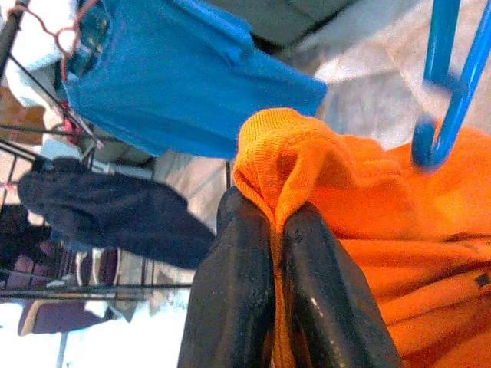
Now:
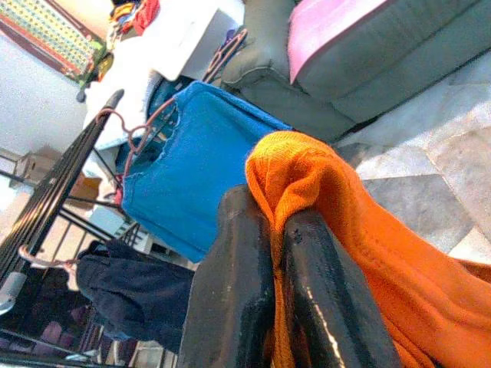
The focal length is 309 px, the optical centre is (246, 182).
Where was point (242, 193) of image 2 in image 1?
on the gripper
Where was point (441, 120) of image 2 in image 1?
[401, 11]
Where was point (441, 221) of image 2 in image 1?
[396, 117]
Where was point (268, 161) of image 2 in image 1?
moved
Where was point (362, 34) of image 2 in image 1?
out of view
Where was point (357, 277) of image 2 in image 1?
on the gripper
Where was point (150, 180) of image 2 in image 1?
[92, 95]
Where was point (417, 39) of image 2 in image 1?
out of view
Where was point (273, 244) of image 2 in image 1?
on the gripper
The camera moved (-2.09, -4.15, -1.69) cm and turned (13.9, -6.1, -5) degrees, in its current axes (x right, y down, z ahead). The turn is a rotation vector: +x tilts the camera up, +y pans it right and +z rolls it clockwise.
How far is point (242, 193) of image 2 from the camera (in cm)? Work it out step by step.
Match in image 1: it moves with the camera, so can't triangulate
Estimated depth ~ 8.2 cm
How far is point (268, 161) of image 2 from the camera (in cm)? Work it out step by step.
Match in image 1: it moved, so can't triangulate
Estimated depth ~ 7.8 cm
